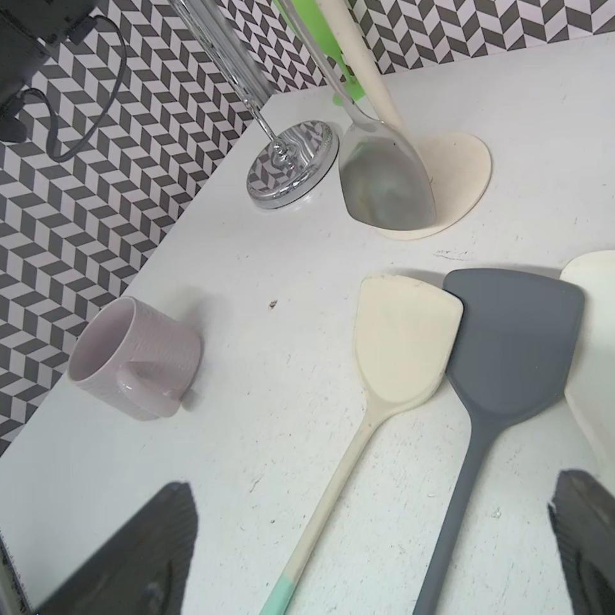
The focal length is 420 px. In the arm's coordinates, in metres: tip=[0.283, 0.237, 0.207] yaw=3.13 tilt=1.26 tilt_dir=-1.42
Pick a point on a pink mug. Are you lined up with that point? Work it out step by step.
Pink mug: at (136, 359)
Where the gripper would land if lowered vertically: (514, 601)
Gap right in the image ≈ -0.291 m
Gap up in the image ≈ 0.178 m
Image right, in the arm's axes = (cos(yaw), sin(yaw)) = (cos(3.13), sin(3.13)) = (-1.000, 0.012)
Image up, in the arm's axes = (-sin(yaw), cos(yaw)) = (-0.012, -1.000)
Move = gap right × image right + gap up × image up = -0.291 × (-1.000, 0.012) + 0.178 × (-0.012, -1.000) = (0.289, -0.181) m
New position = tip + move = (0.283, 0.237) + (0.289, -0.181) = (0.572, 0.056) m
Length of the move = √(0.289² + (-0.181)²) = 0.341 m
Lined up (within 0.02 m)? 0.341 ≥ 0.02, so no
